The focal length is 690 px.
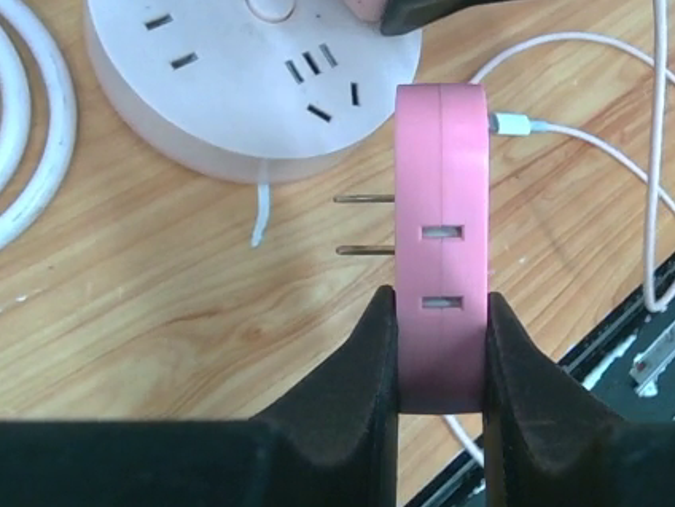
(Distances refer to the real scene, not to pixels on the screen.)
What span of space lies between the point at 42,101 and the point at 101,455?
19.9 centimetres

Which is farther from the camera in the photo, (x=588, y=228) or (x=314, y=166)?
(x=588, y=228)

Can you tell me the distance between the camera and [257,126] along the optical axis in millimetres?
201

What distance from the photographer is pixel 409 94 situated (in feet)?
0.399

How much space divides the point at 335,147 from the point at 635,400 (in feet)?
0.524

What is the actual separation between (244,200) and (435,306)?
117 millimetres

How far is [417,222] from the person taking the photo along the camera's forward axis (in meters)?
0.121

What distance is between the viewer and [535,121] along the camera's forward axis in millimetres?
264

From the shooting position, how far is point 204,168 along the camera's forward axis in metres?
0.216

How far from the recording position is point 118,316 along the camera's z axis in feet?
0.693

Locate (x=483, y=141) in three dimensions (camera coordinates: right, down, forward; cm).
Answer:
(2.6, -2.0, 11.9)

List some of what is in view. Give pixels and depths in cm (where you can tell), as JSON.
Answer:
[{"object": "round white socket", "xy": [228, 19], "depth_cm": 20.4}, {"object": "flat pink plug", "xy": [440, 180], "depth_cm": 12.0}, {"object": "thin pale cable", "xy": [656, 147]}]

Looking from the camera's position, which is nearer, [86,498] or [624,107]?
[86,498]

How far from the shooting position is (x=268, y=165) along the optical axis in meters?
0.206

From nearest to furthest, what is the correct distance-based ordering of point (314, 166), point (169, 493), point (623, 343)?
point (169, 493), point (314, 166), point (623, 343)

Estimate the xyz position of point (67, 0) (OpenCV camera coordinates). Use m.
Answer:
(-0.081, -0.077, 0.220)

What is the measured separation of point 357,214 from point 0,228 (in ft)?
0.341

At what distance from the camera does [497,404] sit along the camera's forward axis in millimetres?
88
